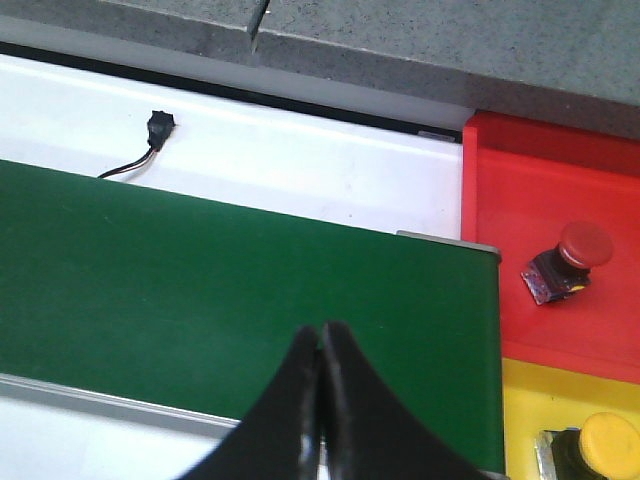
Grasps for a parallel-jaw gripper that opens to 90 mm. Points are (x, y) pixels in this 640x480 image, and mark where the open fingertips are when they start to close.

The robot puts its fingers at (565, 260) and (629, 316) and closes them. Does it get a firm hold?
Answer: No

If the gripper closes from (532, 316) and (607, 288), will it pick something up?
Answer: No

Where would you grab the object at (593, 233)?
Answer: [[538, 235], [600, 288]]

